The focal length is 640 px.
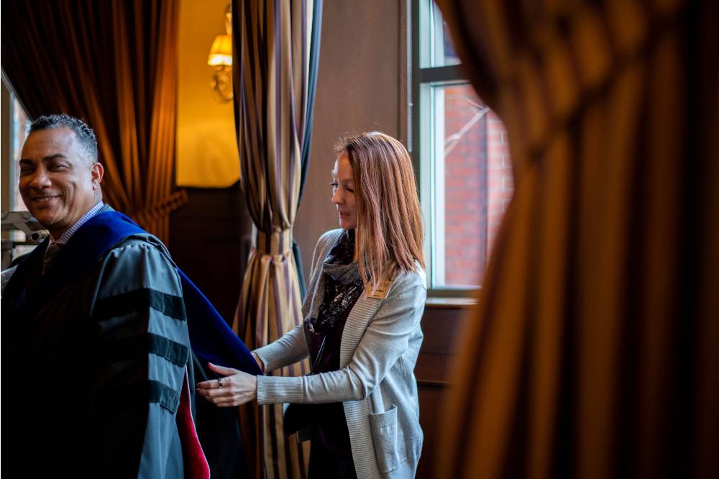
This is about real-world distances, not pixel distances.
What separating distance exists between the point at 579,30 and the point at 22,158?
5.04 ft

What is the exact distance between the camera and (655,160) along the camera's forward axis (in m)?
0.66

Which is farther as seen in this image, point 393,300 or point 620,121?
point 393,300

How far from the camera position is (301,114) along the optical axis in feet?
9.64

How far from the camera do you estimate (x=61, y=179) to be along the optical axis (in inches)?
67.2

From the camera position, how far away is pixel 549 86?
2.24 ft

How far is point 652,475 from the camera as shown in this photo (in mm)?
649

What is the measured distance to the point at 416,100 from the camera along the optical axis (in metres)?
3.43

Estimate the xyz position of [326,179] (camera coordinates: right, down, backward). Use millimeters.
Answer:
(-177, -325, -3479)

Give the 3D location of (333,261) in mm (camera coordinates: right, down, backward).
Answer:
(-81, 69, -2027)

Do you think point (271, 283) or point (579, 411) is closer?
point (579, 411)

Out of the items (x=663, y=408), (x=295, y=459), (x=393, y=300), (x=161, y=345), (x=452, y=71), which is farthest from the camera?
(x=452, y=71)

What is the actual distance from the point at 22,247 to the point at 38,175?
111 inches

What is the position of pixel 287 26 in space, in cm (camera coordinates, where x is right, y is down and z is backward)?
(-32, -95, -287)

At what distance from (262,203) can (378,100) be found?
2.96ft

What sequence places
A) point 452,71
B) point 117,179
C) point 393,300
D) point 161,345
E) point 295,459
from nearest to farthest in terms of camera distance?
point 161,345, point 393,300, point 295,459, point 452,71, point 117,179

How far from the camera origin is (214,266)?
4070mm

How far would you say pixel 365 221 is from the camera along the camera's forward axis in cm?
182

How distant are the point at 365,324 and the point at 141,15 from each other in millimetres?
3129

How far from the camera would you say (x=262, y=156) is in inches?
115

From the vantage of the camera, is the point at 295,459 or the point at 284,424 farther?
the point at 295,459

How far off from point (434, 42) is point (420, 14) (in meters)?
0.18

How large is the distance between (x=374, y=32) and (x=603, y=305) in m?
2.94
